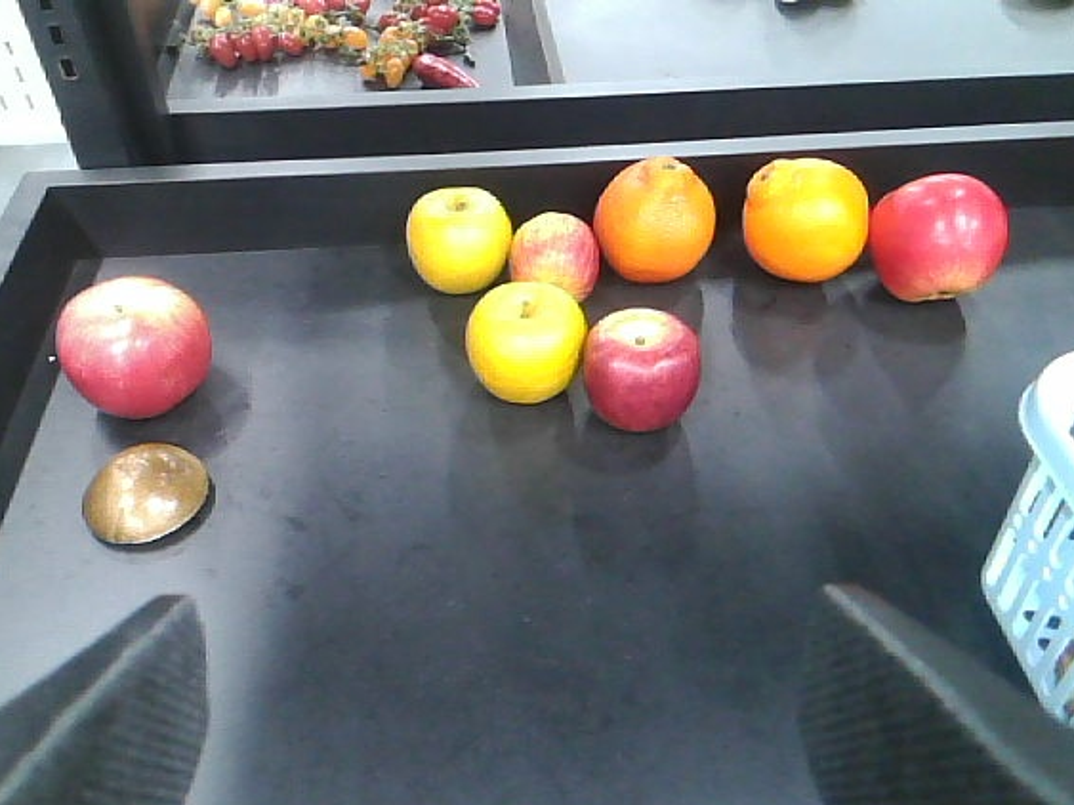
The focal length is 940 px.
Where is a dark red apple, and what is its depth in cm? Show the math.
Pixel: (640, 351)
Opposite edges: (642, 308), (642, 430)
Span in the image = 430 - 308 = 122 px
Actual span ≈ 8.0 cm
Depth = focal length * actual span / span in the image = 940 * 8.0 / 122 = 61.6 cm
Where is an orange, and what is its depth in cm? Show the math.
Pixel: (653, 224)
Opposite edges: (654, 157), (654, 281)
Span in the image = 281 - 157 = 124 px
Actual span ≈ 9.1 cm
Depth = focal length * actual span / span in the image = 940 * 9.1 / 124 = 69.0 cm
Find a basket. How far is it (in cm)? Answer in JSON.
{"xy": [1063, 563], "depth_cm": 43.6}
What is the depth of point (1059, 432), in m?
0.430
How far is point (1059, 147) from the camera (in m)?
0.777
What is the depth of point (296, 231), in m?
0.767
